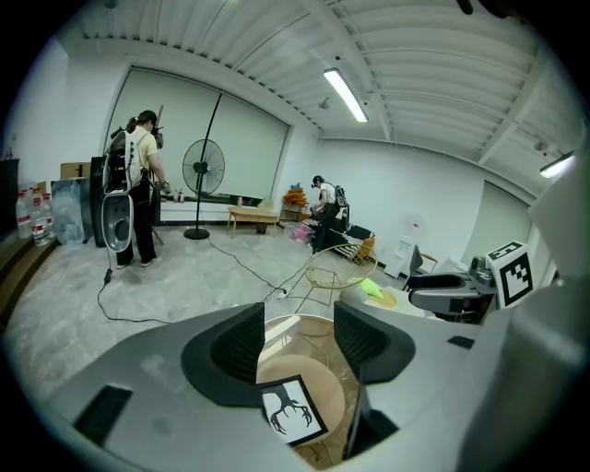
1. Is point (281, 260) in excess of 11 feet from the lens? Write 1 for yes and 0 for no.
0
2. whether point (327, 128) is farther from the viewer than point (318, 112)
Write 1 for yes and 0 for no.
1
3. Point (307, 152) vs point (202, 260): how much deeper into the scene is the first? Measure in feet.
6.1 feet
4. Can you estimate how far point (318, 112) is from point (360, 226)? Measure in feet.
8.8 feet
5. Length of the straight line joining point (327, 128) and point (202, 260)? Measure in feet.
12.8 feet
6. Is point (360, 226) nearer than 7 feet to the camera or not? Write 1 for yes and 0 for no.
0
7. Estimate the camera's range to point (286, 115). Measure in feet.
7.9 feet
